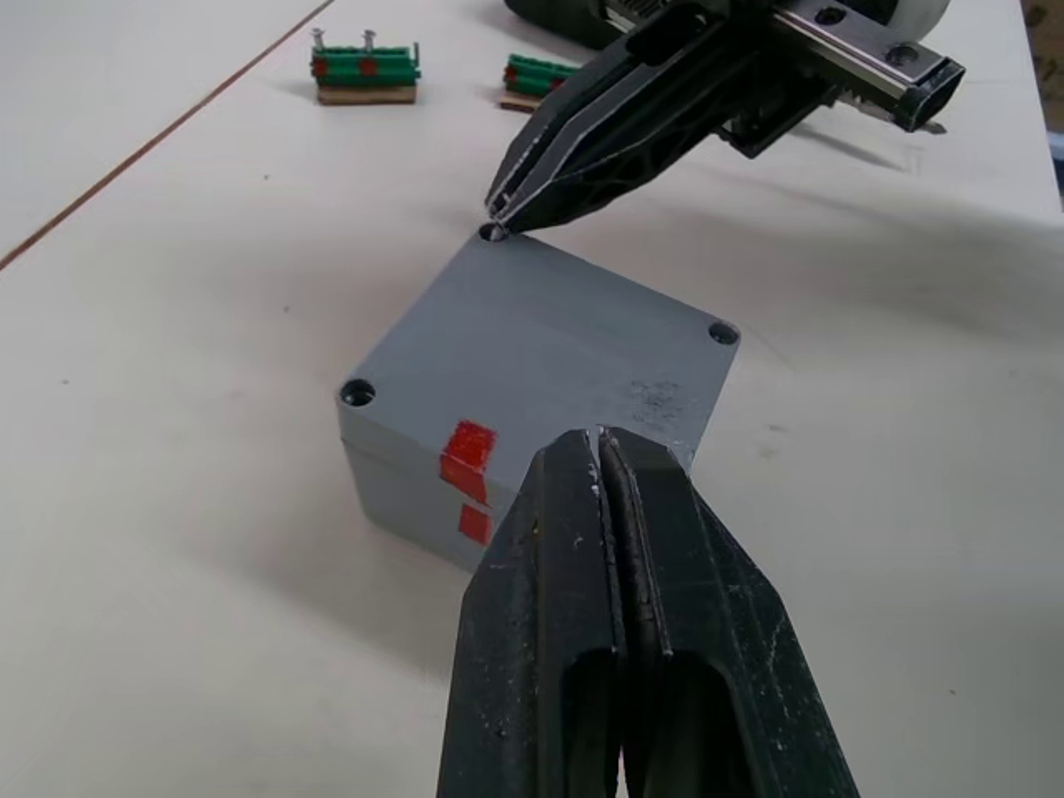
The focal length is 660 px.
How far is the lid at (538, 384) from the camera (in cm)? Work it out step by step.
Actual size: about 7.4 cm
Endpoints: (397, 323), (693, 451)
Apparent size = sqrt((693 - 397)^2 + (451 - 323)^2) = 322 px
Depth = focal length * actual size / apparent size = 660 * 7.4 / 322 = 15.2 cm
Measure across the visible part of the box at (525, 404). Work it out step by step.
Actual size: about 8.6 cm
Endpoints: (457, 564), (586, 263)
Apparent size = sqrt((586 - 457)^2 + (564 - 263)^2) = 327 px
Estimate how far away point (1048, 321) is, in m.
0.274
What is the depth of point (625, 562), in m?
0.069
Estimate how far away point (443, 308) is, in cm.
15.9
